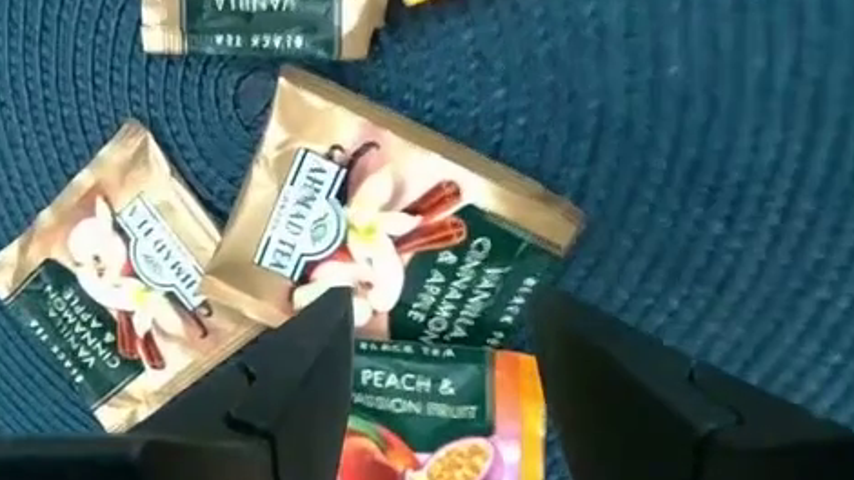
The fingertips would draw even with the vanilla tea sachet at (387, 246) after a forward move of 3 centimeters.
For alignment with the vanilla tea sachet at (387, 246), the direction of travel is left.
